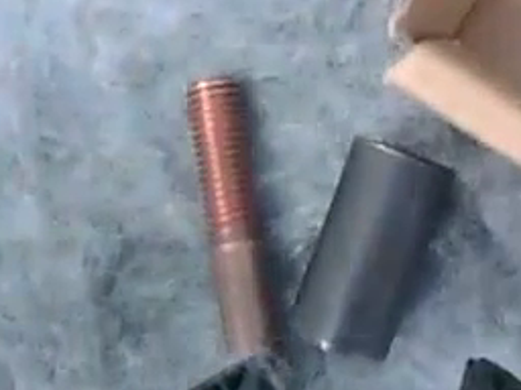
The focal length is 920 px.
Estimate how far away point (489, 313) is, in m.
0.166
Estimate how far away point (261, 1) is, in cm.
17.1
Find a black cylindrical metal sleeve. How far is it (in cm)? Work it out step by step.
Position in the image: (393, 193)
Opposite edges: (329, 350), (408, 154)
Size in pixels = sqrt((408 - 329)**2 + (350 - 154)**2) = 211 px
Real size ~ 3.6 cm
Depth = focal length * real size / size in pixels = 920 * 3.6 / 211 = 15.7 cm
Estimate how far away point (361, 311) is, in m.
0.156
